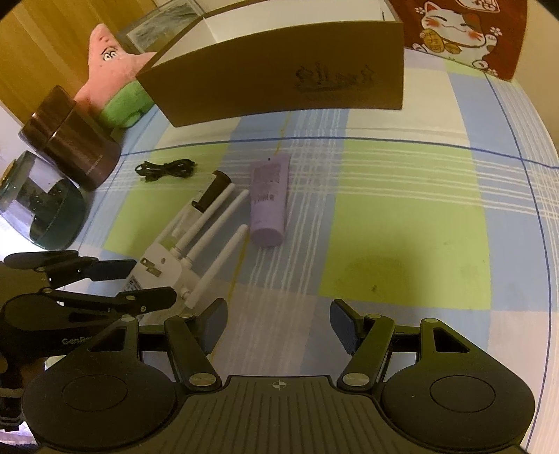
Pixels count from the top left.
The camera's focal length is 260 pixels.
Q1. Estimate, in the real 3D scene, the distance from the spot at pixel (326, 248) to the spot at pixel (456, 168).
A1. 0.163m.

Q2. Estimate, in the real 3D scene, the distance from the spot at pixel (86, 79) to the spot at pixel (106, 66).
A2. 0.085m.

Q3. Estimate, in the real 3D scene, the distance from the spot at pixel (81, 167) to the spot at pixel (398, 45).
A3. 0.483m.

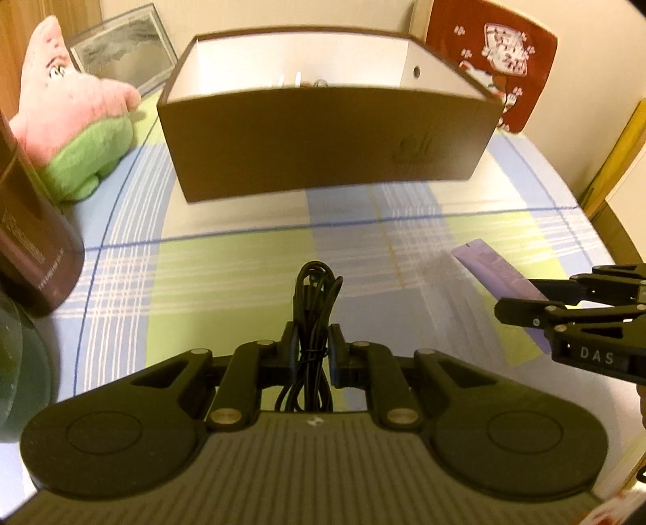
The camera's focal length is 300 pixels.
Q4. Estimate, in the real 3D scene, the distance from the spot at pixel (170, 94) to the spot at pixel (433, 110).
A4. 0.246m.

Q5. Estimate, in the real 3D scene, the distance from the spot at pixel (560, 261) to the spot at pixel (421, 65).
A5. 0.347m.

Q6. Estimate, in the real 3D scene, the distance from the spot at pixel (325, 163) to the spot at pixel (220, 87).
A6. 0.268m.

